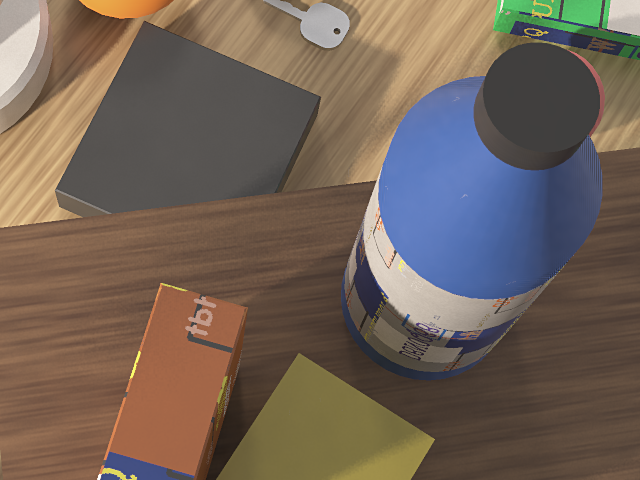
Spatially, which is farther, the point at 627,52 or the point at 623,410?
the point at 627,52

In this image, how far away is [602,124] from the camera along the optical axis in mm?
794

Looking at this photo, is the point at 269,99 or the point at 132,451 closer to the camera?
the point at 132,451

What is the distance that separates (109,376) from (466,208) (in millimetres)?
187

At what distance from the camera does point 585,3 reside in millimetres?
787

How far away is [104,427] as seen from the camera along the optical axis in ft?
1.703

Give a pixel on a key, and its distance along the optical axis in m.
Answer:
(317, 23), 0.794 m

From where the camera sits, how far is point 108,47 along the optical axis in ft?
2.569

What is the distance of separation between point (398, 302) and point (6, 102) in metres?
0.344

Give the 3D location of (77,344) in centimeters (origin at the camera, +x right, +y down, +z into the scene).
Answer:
(-8.9, 3.8, 52.7)

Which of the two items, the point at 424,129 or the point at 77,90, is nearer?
the point at 424,129

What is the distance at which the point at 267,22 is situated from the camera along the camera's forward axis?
31.32 inches

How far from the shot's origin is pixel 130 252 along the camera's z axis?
21.24 inches

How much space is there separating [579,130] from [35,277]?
0.248 metres

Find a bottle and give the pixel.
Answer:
(474, 212)

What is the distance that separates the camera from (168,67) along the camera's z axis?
0.753 m

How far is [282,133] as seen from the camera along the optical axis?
2.450 feet

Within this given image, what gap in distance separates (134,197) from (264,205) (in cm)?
19.4

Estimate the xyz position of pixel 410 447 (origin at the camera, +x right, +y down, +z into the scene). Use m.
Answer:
(0.030, 0.068, 0.472)
